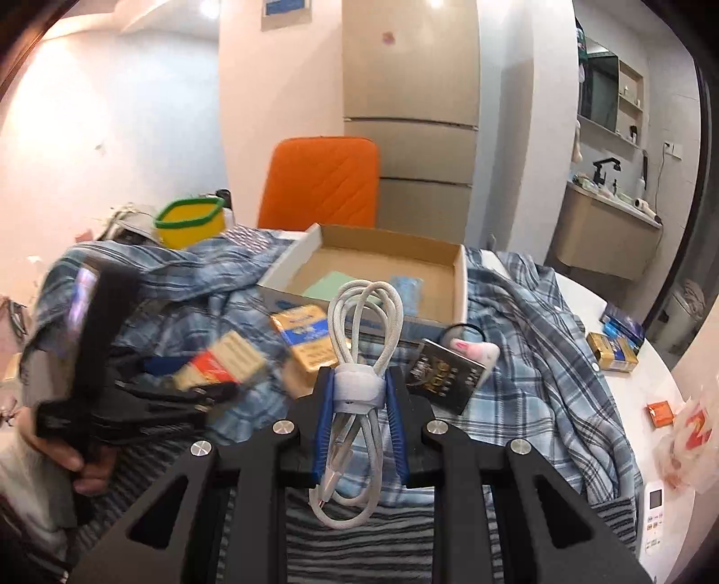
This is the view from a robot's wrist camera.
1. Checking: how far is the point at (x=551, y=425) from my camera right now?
Roughly 19.1 centimetres from the viewpoint.
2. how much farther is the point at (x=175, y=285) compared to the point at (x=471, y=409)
About 6.7 centimetres.
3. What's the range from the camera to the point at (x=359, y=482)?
That's 18.0 centimetres.
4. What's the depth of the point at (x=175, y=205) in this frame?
Around 45.5 centimetres.
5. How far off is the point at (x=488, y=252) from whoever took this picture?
48.4 centimetres, roughly.
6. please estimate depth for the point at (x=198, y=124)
It's 231.4 centimetres away.
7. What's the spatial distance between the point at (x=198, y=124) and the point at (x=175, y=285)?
331.7 centimetres
